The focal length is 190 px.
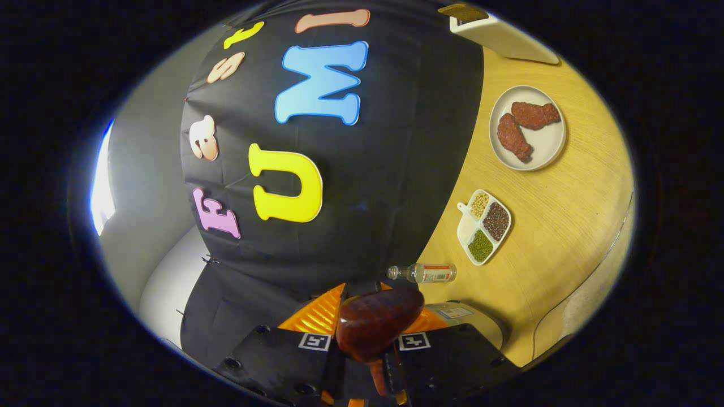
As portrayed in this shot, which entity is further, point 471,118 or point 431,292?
point 431,292

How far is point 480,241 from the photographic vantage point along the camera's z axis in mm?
366

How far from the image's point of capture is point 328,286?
0.72m

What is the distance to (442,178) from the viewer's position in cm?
53.7

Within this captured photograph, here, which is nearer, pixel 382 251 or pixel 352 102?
pixel 352 102

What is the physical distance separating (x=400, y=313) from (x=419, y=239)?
629 mm

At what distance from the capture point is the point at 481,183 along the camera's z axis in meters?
0.40

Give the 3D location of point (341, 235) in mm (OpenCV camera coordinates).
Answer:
(-83, 117, 662)

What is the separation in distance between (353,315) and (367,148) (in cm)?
51.8

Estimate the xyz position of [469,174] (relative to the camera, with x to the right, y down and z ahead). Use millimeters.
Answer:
(306, -110, 455)

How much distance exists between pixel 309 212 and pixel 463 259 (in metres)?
0.52

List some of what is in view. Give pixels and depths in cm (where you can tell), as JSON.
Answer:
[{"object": "wooden table", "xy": [565, 215]}, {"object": "small bottle", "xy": [424, 273], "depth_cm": 43.5}, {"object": "white chopstick holder", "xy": [500, 31]}]

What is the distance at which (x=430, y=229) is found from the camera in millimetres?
630

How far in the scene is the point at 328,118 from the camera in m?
0.48

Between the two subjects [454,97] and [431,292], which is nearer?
[454,97]

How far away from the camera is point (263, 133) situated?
1.658 ft

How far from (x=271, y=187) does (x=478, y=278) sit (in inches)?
28.33

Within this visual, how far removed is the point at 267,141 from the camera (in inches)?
20.39
